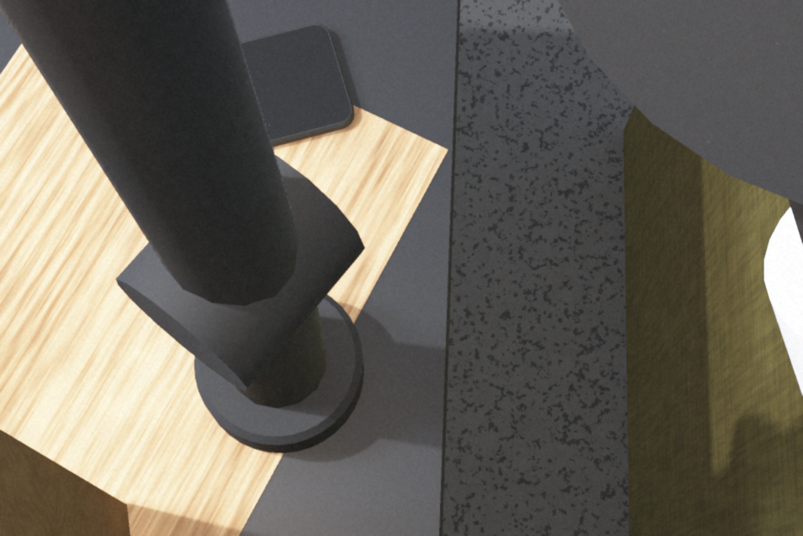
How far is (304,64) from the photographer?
754mm

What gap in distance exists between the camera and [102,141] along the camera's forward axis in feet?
1.124

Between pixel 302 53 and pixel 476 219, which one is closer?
pixel 302 53

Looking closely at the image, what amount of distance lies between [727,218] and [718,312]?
7.9cm

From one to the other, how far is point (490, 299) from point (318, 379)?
2.569ft

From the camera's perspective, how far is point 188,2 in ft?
0.965

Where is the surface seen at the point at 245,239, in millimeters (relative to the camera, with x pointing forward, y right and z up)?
(421, -55, 10)

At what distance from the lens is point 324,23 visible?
2.538 ft

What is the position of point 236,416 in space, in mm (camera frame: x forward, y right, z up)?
(658, -90, -81)

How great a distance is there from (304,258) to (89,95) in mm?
185

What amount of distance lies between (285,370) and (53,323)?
0.637 ft

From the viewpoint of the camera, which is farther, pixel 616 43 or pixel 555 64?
pixel 555 64

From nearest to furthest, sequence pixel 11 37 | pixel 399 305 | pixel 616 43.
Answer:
pixel 616 43 < pixel 399 305 < pixel 11 37

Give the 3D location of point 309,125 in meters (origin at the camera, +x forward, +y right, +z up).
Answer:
(0.741, -0.057, 0.088)

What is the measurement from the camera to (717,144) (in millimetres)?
201

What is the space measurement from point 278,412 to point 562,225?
0.845 meters

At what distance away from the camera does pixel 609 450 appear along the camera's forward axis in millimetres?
1366

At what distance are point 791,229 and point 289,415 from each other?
17.70 inches

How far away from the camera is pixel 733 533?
0.916 metres

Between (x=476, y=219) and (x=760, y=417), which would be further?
(x=476, y=219)

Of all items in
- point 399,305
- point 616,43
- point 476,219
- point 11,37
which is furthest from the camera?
point 476,219

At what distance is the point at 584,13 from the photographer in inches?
7.71

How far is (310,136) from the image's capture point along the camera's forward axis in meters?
0.745
